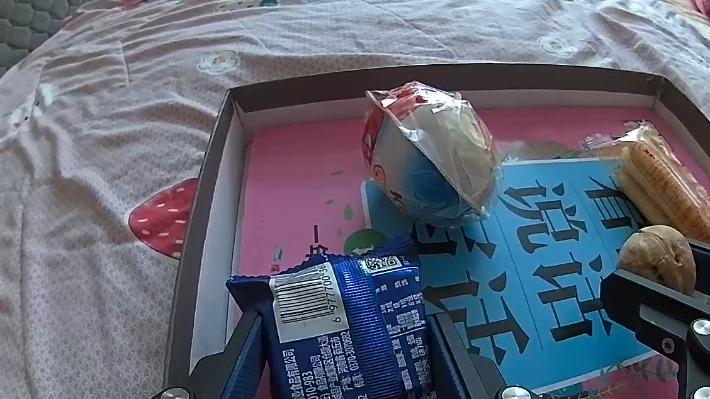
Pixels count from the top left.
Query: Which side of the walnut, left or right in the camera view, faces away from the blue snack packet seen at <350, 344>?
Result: Right
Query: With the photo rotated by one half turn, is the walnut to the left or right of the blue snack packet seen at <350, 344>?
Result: Left
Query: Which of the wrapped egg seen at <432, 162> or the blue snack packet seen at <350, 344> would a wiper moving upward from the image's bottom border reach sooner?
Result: The blue snack packet
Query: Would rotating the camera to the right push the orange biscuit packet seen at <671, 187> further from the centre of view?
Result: No
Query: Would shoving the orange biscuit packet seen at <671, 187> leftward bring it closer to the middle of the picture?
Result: Yes
